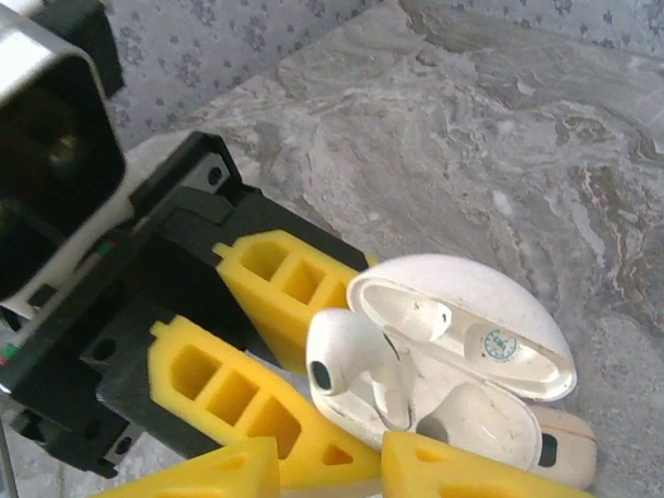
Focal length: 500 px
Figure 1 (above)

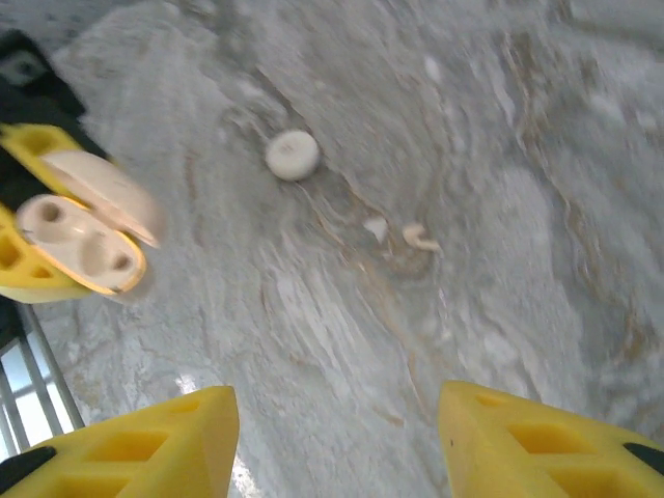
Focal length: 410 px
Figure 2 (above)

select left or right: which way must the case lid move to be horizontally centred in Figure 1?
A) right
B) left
B) left
